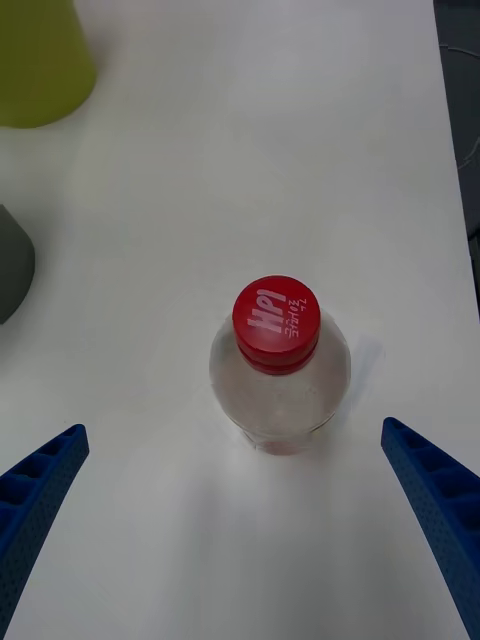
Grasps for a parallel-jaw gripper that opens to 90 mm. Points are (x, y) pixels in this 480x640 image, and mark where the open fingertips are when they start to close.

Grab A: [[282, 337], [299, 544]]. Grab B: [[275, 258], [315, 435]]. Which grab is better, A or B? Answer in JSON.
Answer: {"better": "B", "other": "finger_hits_object"}

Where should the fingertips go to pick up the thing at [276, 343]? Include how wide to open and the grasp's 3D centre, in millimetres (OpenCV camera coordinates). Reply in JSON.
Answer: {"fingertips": [[243, 265], [303, 440]], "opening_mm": 79, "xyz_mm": [13, 9, 162]}

